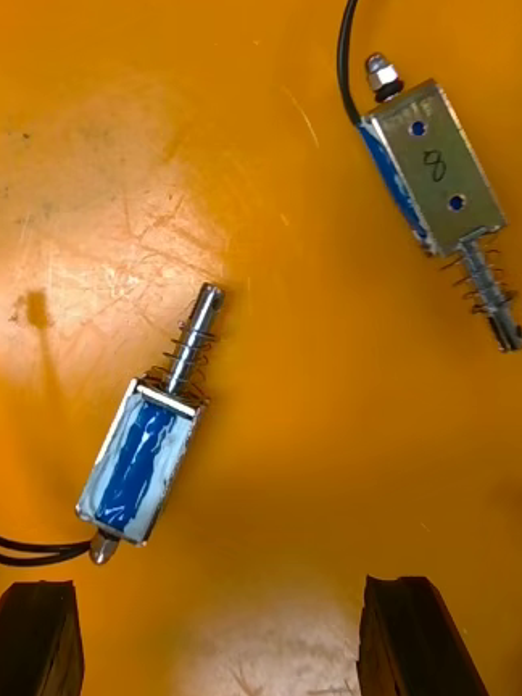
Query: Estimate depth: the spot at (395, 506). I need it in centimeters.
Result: 14.0
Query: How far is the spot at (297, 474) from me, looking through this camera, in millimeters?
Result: 140
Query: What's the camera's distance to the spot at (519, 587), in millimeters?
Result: 143
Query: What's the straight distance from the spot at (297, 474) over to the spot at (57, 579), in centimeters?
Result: 6.1
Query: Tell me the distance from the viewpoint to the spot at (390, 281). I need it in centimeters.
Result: 13.2
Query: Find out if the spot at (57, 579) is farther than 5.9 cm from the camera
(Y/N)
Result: Y
